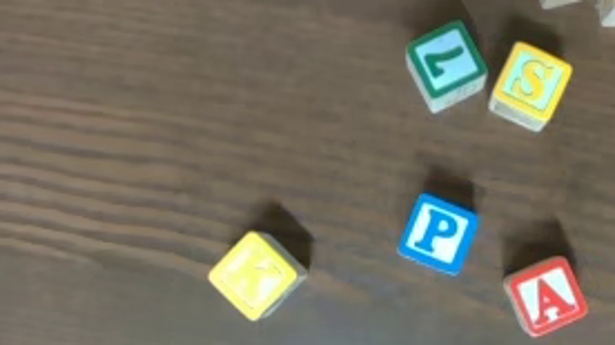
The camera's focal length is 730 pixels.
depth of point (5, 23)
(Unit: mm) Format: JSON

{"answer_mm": 411}

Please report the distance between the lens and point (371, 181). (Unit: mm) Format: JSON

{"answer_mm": 368}

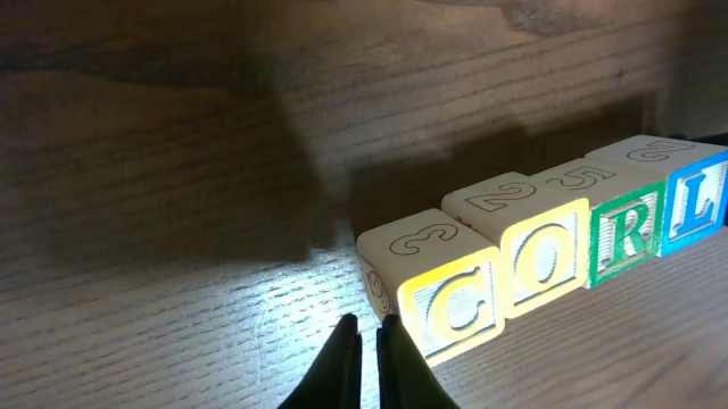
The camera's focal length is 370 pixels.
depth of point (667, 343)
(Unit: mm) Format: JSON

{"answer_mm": 198}

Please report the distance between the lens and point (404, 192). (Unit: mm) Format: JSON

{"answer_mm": 114}

